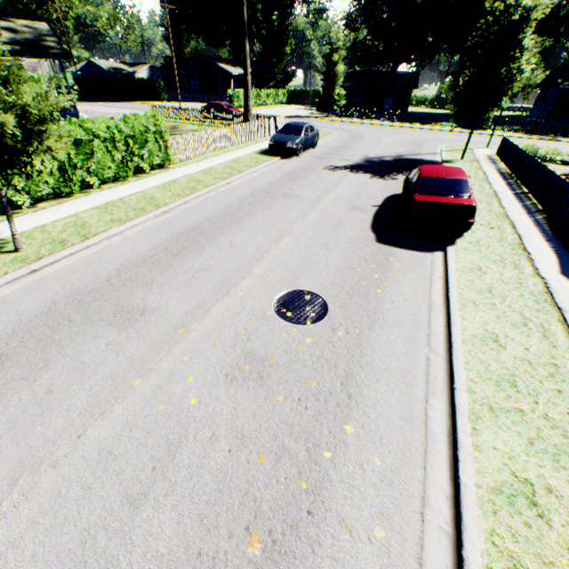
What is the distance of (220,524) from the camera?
2.95 metres

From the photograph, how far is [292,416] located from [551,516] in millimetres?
2952

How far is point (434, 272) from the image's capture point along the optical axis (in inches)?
283

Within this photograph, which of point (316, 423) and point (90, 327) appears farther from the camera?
point (90, 327)

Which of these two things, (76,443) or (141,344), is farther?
(141,344)

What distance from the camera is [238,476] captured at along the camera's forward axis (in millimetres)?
3320

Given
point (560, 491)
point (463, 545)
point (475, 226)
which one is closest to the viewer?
point (463, 545)

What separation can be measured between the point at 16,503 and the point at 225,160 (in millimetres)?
15564

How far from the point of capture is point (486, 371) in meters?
4.57

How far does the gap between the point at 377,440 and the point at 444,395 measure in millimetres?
1396

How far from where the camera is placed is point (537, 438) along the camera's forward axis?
3713mm

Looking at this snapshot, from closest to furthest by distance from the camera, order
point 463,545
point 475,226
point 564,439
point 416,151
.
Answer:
point 463,545, point 564,439, point 475,226, point 416,151

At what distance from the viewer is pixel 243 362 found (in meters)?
4.65

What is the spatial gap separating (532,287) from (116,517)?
8663mm

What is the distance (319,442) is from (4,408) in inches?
168

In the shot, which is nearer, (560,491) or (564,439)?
(560,491)

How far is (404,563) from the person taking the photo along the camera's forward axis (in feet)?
9.12

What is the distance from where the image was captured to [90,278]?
6383 mm

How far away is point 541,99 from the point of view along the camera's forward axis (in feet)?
141

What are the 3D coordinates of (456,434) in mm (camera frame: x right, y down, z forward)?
(2263, 1970, 3742)

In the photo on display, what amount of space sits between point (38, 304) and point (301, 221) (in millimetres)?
7064

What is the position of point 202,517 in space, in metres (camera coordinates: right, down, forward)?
(-0.86, 2.45, 2.99)

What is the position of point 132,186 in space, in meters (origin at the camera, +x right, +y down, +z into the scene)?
(-6.12, -3.94, 11.41)
